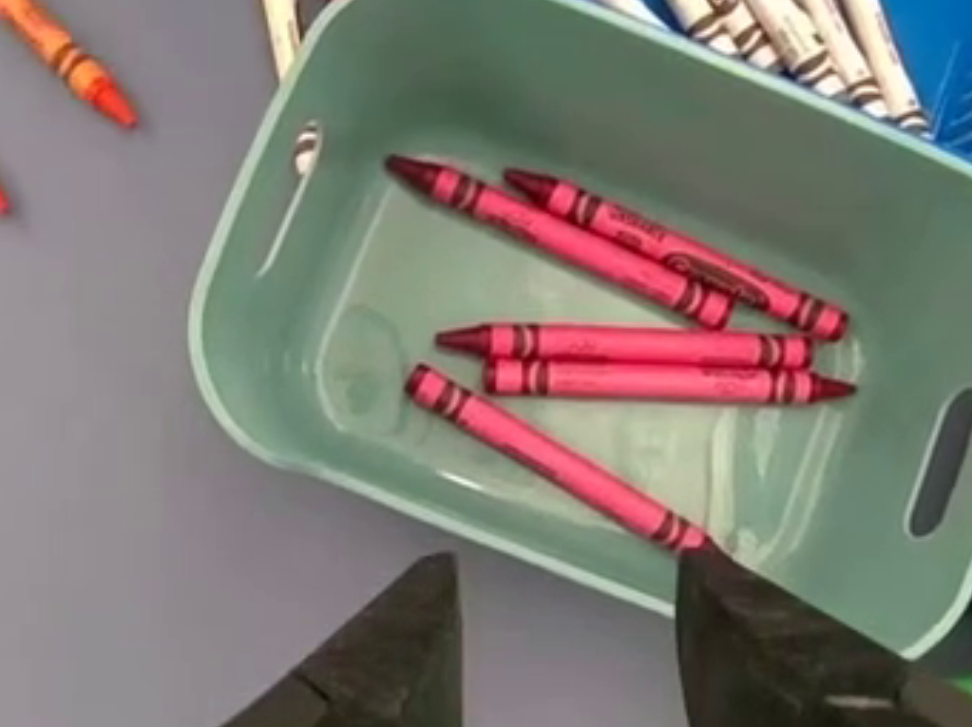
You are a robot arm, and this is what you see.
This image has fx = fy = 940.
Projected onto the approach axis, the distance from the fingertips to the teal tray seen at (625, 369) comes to 12.0 cm.
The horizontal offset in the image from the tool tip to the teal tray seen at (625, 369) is 2.3 cm to the right.
